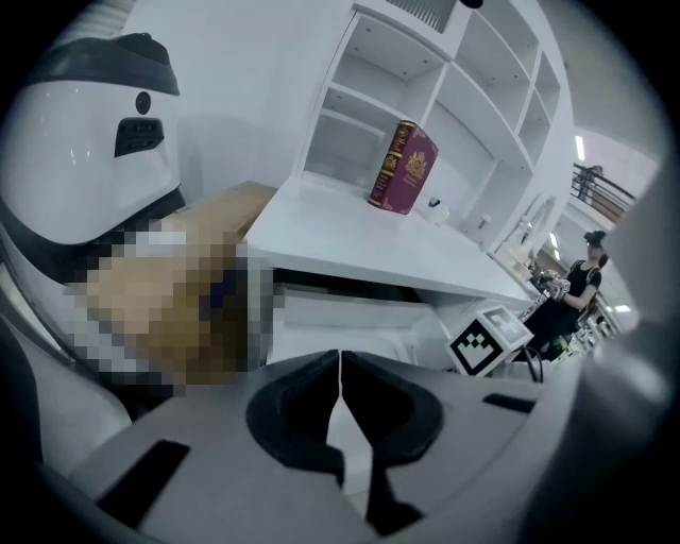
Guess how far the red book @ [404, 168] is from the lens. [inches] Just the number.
14
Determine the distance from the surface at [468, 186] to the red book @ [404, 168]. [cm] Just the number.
72
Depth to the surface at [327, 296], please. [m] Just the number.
0.27
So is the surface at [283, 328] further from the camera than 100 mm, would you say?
Yep
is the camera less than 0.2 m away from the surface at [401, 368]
Yep
